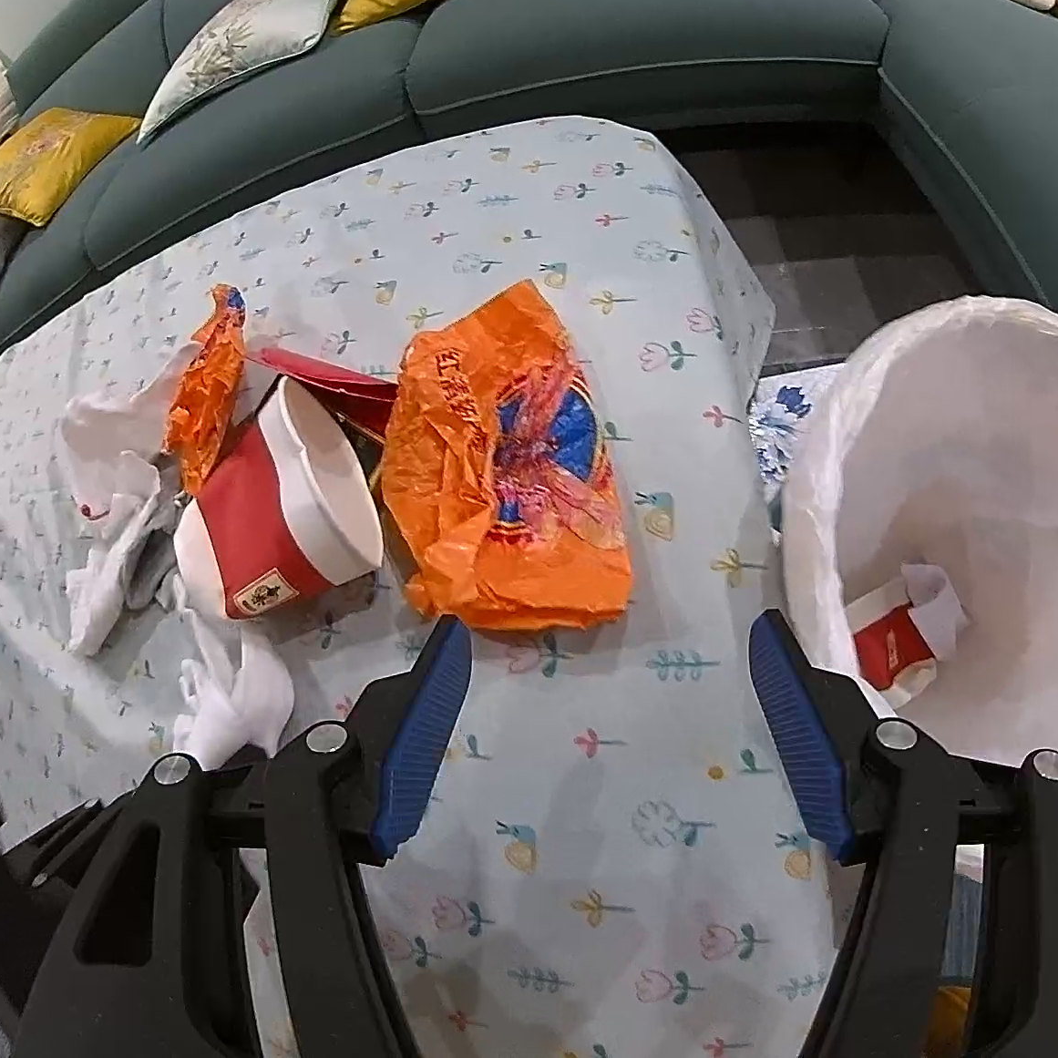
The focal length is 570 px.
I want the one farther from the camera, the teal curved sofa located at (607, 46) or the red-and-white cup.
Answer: The teal curved sofa
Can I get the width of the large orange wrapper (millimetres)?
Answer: Roughly 90 millimeters
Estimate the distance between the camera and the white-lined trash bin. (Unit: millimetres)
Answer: Roughly 308 millimeters
